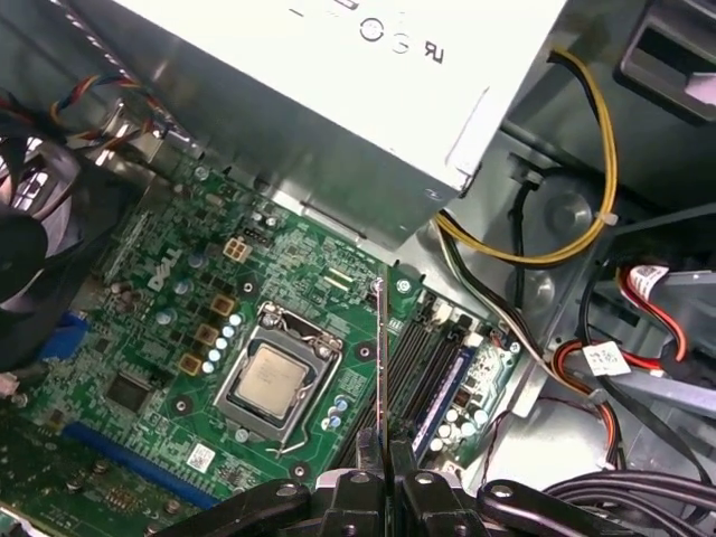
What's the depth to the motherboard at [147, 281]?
25 centimeters

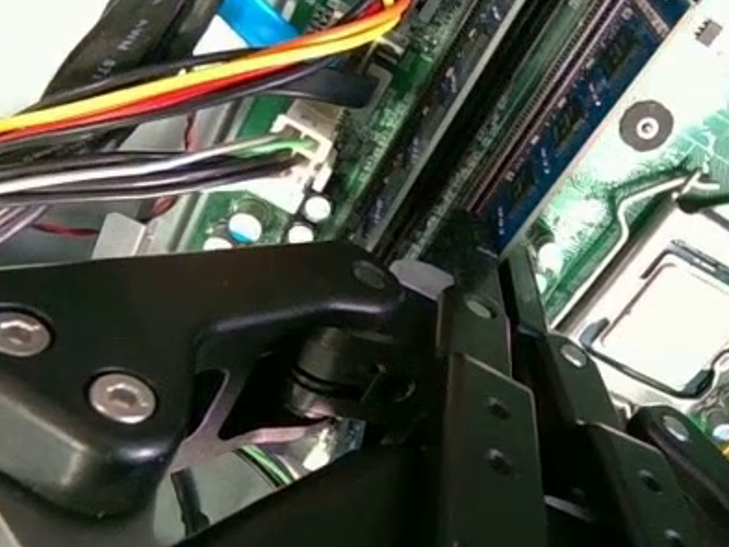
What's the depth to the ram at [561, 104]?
16 centimeters

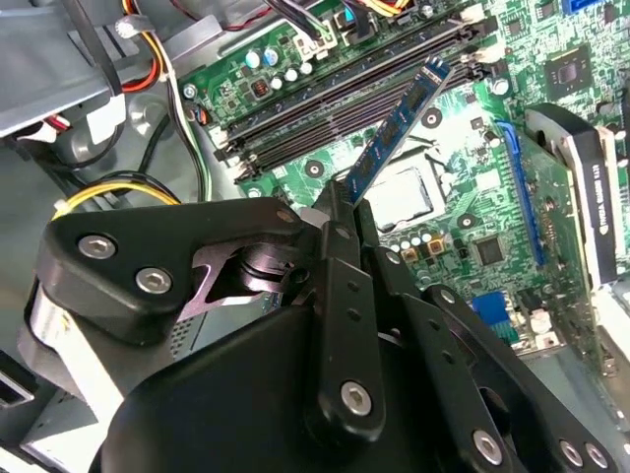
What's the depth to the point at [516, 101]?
21 centimeters

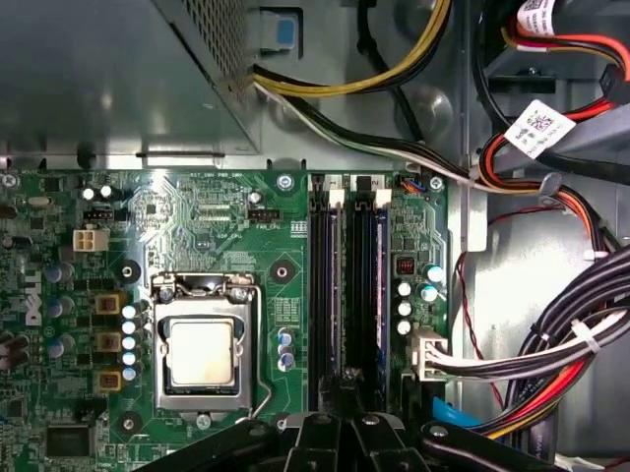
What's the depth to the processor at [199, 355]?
18 centimeters

